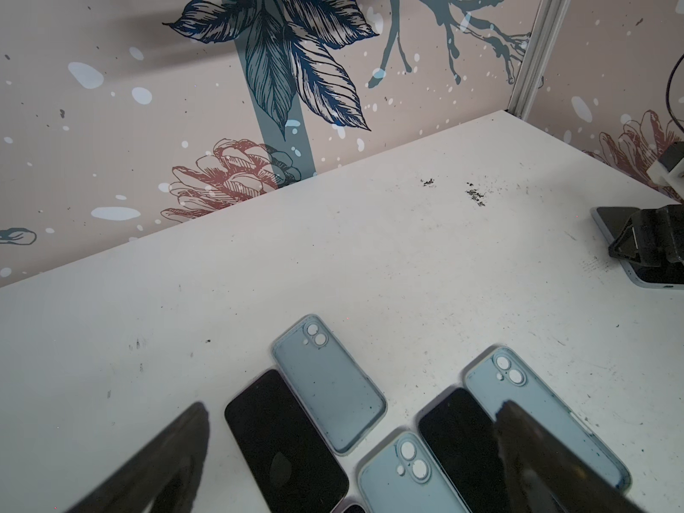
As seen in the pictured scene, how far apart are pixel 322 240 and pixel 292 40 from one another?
12.15 inches

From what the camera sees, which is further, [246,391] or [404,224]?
[404,224]

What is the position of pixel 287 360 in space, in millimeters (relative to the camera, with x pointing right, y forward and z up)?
(-68, 372, -122)

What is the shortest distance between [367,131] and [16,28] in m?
0.521

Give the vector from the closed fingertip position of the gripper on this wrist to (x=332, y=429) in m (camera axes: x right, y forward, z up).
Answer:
(-0.012, 0.224, -0.127)

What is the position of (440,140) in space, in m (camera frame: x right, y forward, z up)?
(0.230, 0.663, 0.255)

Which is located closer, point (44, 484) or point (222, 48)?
point (44, 484)

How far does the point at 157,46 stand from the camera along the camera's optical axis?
406 mm

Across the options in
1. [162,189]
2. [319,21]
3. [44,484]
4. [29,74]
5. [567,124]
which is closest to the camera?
[44,484]

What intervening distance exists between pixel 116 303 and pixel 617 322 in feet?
2.309

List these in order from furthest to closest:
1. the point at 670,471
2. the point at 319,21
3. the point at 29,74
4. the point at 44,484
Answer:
the point at 319,21
the point at 29,74
the point at 44,484
the point at 670,471

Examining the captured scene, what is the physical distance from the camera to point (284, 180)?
611 millimetres

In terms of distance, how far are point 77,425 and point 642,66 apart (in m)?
1.007

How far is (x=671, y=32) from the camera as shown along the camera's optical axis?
1.493 ft

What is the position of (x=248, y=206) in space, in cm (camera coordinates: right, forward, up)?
(-18.2, 56.9, 9.3)

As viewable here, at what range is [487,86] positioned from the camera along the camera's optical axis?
683 millimetres

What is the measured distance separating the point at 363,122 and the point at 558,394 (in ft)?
1.775

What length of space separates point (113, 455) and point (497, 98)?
37.51 inches

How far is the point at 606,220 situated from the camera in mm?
455

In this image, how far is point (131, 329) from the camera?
1.382 ft

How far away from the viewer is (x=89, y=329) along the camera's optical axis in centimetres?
42.7

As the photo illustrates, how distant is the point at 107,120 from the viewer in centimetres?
43.2

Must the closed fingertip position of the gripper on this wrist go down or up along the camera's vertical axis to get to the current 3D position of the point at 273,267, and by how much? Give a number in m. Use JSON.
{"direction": "up", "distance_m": 0.033}

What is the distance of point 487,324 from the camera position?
37.7cm

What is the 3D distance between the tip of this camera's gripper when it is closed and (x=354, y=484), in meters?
0.249

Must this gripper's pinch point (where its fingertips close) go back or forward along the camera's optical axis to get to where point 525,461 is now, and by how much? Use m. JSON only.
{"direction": "back", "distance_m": 0.017}

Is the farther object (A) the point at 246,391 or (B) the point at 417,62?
(B) the point at 417,62
